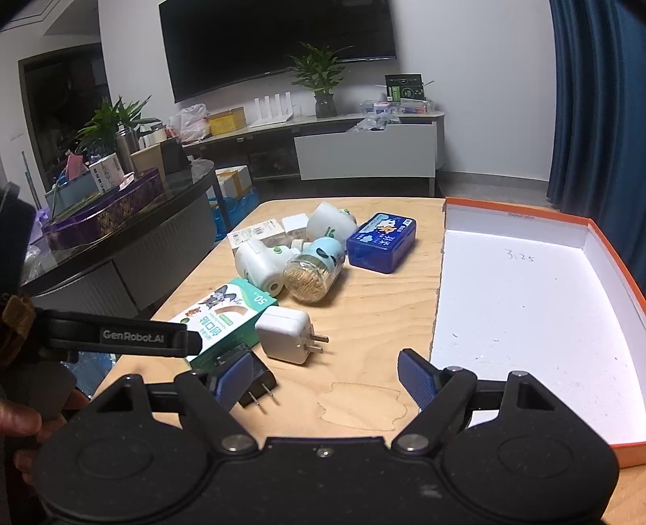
Pixel column 388, row 388 is how far from the camera? [centimeters]
Answer:
21.5
distance from camera to pixel column 528, row 76? [centimeters]
Answer:
102.2
Where along the depth axis is pixel column 333, row 412, counting from the camera? [centimeters]
Answer:
20.6
Is the camera more than 270 centimeters away from pixel column 566, row 203?
Answer:
No
is pixel column 137, row 507 more distant from the lens than pixel column 112, row 81
Answer:
No
Where along the depth axis is pixel column 179, row 106, counting from the camera? [centimeters]
Answer:
157.1
What is the Euclidean distance between pixel column 333, row 412 and pixel column 137, row 507? [centimeters]
Answer:
18.6
